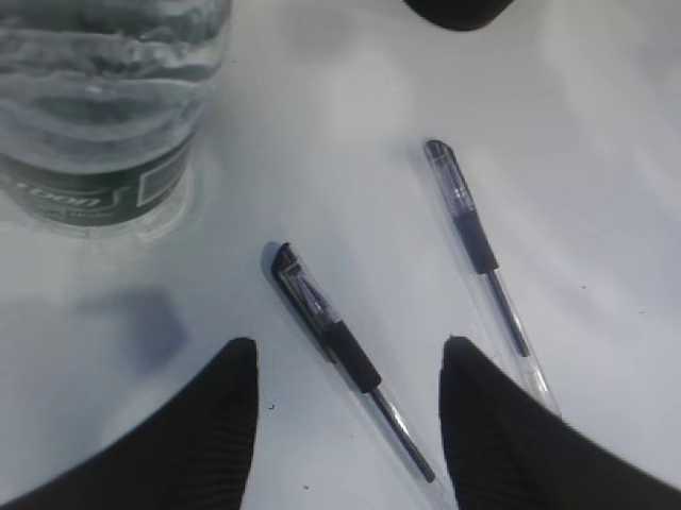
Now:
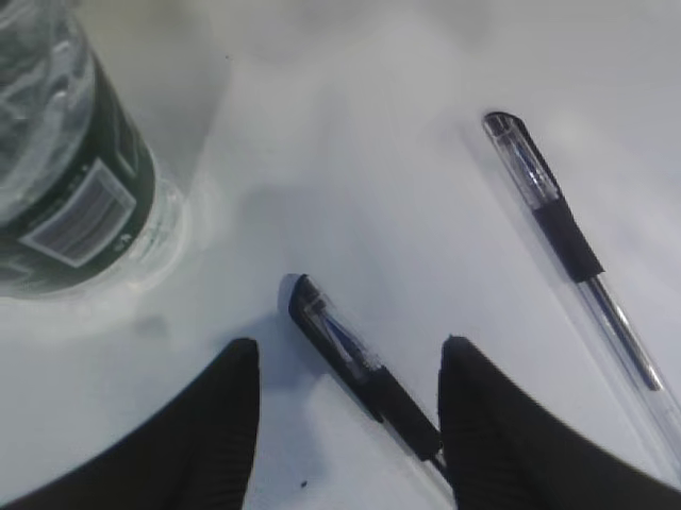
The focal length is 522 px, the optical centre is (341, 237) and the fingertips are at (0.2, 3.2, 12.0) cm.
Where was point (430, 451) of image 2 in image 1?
[370, 386]
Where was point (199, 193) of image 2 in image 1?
[201, 167]
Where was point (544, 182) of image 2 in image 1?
[464, 197]
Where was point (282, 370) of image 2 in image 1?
[260, 316]
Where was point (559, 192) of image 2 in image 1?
[473, 206]
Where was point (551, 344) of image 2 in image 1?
[459, 318]
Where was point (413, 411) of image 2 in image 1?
[361, 355]
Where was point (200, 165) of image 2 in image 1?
[205, 144]
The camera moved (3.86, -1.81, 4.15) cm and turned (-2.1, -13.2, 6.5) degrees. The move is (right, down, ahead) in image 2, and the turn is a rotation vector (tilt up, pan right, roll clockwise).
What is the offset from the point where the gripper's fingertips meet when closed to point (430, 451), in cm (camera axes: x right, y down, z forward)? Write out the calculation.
In image 1: (370, 386)
Lens distortion: small
Without the rotation = (370, 386) rotated by (2.1, 13.2, -6.5) degrees = (510, 360)
Shift in y = 360 − 451 = -91 px
Pixels from centre = 360 − 237 = 123 px
Depth = (focal length × move down − pixels from centre × move ahead) / shift = (522 × (-1.81) − 123 × 4.15) / (-91) = (-944.82 − 510.45) / (-91) = -1455.27 / (-91) = 16.0 cm
Right of the camera = (x − centre x) × depth / focal length = (430 − 341) × 16.0 / 522 = 2.7 cm
Down from the camera = (y − centre y) × depth / focal length = (451 − 237) × 16.0 / 522 = 6.6 cm
From the fingertips = (right, down, depth) − fingertips = (2.7, 6.6, 16.0) − (0.2, 3.2, 12.0) = (2.5, 3.4, 4.0) cm
Between the fingers? no
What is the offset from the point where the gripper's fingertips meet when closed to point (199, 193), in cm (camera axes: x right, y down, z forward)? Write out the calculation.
In image 1: (201, 167)
Lens distortion: small
Without the rotation = (201, 167) rotated by (2.1, 13.2, -6.5) degrees = (316, 159)
Shift in x = 316 − 199 = 117 px
Pixels from centre = 316 − 341 = -25 px
Depth = (focal length × move right − pixels from centre × move ahead) / shift = (522 × 3.86 − (-25) × 4.15) / 117 = (2014.92 − (-103.75)) / 117 = 2118.67 / 117 = 18.1 cm
Right of the camera = (x − centre x) × depth / focal length = (199 − 341) × 18.1 / 522 = -4.9 cm
Down from the camera = (y − centre y) × depth / focal length = (193 − 237) × 18.1 / 522 = -1.5 cm
From the fingertips = (right, down, depth) − fingertips = (-4.9, -1.5, 18.1) − (0.2, 3.2, 12.0) = (-5.1, -4.7, 6.1) cm
Between the fingers? no
